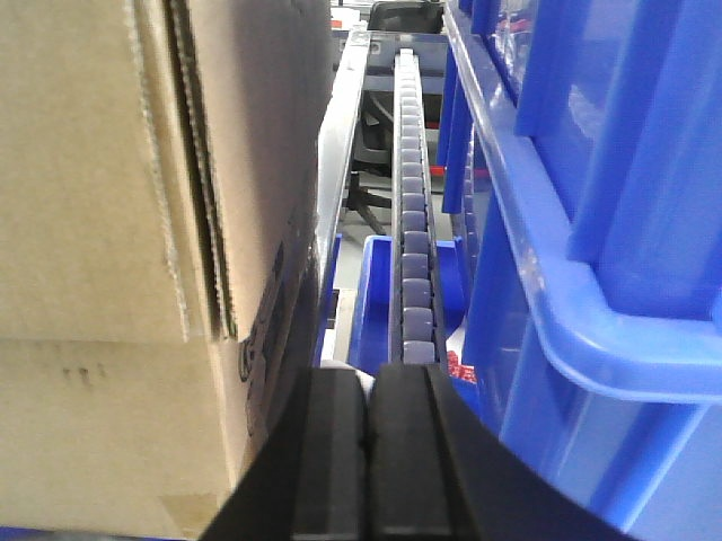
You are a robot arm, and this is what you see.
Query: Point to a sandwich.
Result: Not in this picture.
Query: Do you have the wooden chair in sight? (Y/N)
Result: N.
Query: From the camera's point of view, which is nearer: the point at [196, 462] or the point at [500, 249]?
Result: point at [196, 462]
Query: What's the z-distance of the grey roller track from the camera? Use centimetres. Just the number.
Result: 55.3
